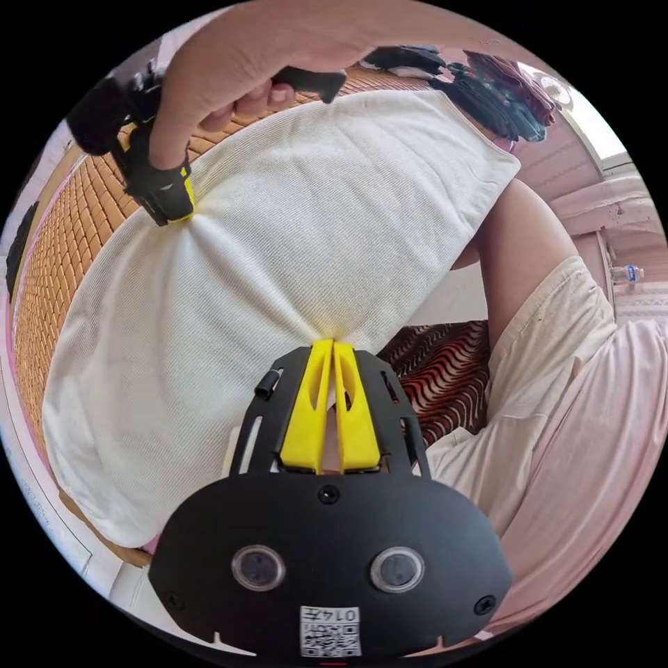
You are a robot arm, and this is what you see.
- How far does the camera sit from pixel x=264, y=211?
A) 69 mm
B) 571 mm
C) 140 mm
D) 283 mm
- C) 140 mm
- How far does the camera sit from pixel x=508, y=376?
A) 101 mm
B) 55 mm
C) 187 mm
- C) 187 mm
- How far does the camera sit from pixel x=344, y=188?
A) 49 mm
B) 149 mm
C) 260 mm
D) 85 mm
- B) 149 mm
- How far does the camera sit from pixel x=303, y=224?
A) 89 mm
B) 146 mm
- B) 146 mm
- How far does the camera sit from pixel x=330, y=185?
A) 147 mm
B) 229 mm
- A) 147 mm
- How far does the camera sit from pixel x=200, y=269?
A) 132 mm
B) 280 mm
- A) 132 mm
